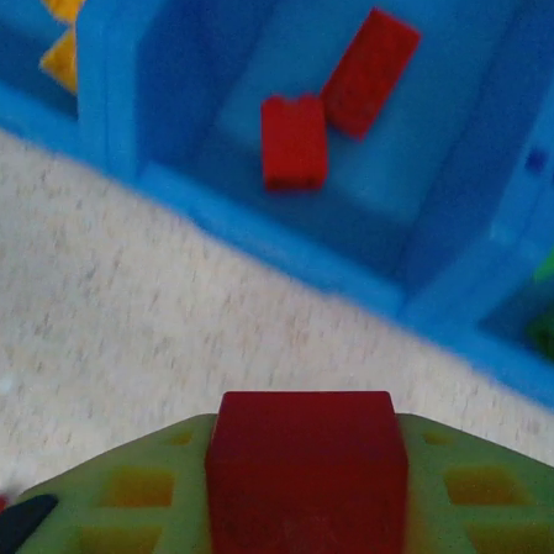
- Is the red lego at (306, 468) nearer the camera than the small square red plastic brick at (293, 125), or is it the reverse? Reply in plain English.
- For the red lego at (306, 468) versus the small square red plastic brick at (293, 125), closer to the camera is the red lego.
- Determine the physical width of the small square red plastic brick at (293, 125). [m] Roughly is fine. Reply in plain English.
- A grasp on the small square red plastic brick at (293, 125) requires a jaw opening of about 0.03 m.
